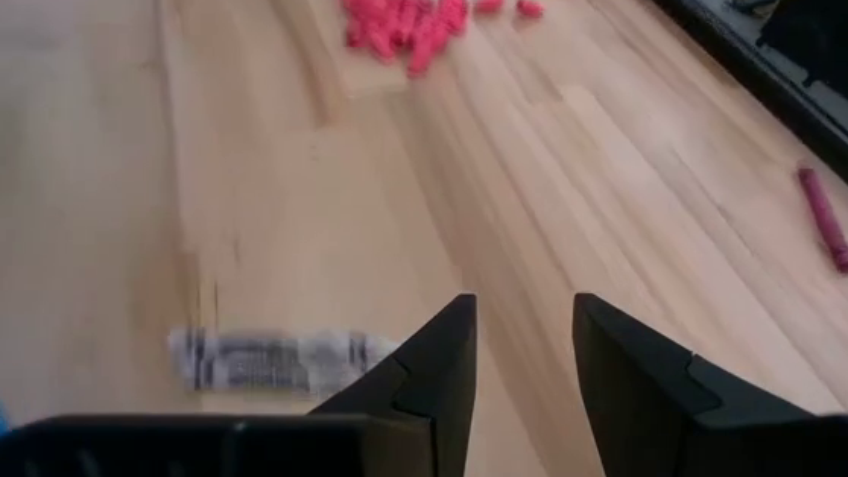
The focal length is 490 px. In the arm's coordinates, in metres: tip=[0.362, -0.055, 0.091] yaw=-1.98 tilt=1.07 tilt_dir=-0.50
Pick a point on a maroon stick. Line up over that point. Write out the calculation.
Maroon stick: pixel (829, 228)
Spot straight below the gripper: (471, 445)
Gap right in the picture ≈ 0.210 m
Gap up in the picture ≈ 0.129 m
Picture right, in the arm's axes = (cos(yaw), sin(yaw)) = (cos(-1.98), sin(-1.98)) = (-0.398, -0.917)
Picture up, in the arm's axes = (-sin(yaw), cos(yaw)) = (0.917, -0.398)
Move = gap right × picture right + gap up × picture up = 0.210 × (-0.398, -0.917) + 0.129 × (0.917, -0.398) = (0.035, -0.244) m
New position = tip + move = (0.362, -0.055) + (0.035, -0.244) = (0.397, -0.299) m
Length of the move = √(0.035² + (-0.244)²) = 0.246 m
Lined up before the move (within 0.02 m)? 0.246 ≥ 0.02, so no
